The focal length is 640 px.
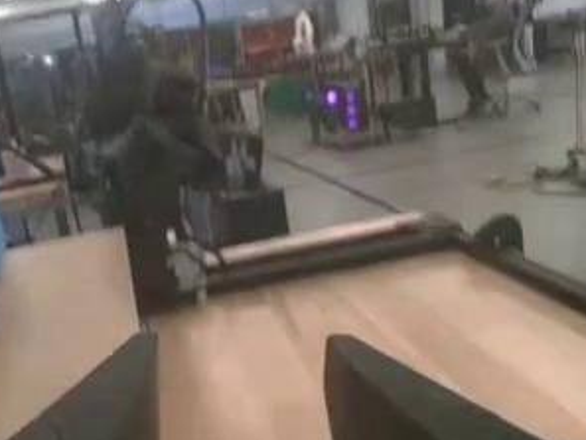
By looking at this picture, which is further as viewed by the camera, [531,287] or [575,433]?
[531,287]

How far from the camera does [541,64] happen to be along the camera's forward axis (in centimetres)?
516.5

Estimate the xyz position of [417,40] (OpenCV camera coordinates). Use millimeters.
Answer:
(903, -1346, 5210)

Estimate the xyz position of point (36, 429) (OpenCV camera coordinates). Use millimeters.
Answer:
(-29, 23, 67)

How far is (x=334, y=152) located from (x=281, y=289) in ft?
15.16

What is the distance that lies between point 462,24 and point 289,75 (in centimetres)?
136.9

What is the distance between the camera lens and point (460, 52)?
5281 mm

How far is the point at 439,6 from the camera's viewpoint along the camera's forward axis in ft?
17.10

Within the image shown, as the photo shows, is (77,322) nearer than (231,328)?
Yes

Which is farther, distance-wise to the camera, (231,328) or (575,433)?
(231,328)

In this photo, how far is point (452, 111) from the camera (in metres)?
5.37

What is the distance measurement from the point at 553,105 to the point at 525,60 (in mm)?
398

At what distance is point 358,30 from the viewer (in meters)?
5.10

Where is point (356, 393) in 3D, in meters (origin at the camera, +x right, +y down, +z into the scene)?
(0.009, 0.025, 0.094)

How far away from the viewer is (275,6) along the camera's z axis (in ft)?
16.13

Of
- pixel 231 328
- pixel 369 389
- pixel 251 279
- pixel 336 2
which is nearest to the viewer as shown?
pixel 369 389

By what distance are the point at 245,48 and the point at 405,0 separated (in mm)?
1250

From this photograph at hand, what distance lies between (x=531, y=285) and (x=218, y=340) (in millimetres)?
317

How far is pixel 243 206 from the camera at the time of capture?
2.74 metres

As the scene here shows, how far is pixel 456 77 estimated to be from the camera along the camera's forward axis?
17.443ft

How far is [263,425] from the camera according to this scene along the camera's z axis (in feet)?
1.56

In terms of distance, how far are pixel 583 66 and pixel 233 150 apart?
474.0 cm

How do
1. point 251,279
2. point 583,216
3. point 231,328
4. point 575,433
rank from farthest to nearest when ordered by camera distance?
point 583,216 → point 251,279 → point 231,328 → point 575,433
